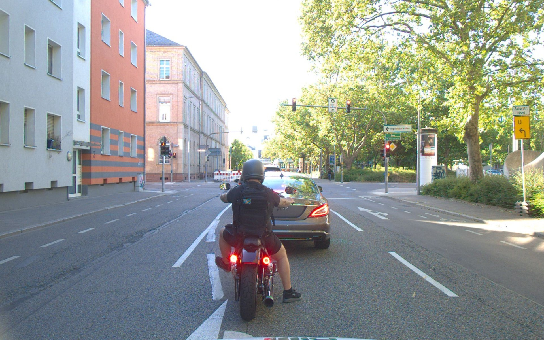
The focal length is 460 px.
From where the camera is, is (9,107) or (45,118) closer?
(9,107)

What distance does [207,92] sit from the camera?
218 ft

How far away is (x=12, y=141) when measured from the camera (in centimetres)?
1502

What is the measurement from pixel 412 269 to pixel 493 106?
58.1 ft

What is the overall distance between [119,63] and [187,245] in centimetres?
1925

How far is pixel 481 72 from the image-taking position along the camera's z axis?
66.6 feet

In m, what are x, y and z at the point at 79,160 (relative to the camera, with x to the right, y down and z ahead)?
(-9.25, -0.29, 21.46)

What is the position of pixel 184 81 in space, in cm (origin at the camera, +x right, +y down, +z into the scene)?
(-1007, -896, 5030)

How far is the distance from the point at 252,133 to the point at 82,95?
3131 cm

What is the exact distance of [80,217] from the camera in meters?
14.9

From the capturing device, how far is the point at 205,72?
60185mm

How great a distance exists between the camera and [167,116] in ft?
177

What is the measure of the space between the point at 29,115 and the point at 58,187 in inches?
126

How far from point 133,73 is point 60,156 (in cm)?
1129

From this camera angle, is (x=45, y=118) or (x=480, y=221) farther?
(x=45, y=118)

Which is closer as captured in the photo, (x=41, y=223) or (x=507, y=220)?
(x=41, y=223)

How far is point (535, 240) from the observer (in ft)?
34.9

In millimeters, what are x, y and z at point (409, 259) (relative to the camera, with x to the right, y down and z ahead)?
(2291, 1520, 7895)

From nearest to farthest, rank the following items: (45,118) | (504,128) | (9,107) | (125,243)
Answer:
(125,243), (9,107), (45,118), (504,128)

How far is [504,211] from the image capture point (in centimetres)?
1636

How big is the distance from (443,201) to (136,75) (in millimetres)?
19825

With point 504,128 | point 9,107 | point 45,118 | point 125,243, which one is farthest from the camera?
point 504,128

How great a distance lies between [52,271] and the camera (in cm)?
707
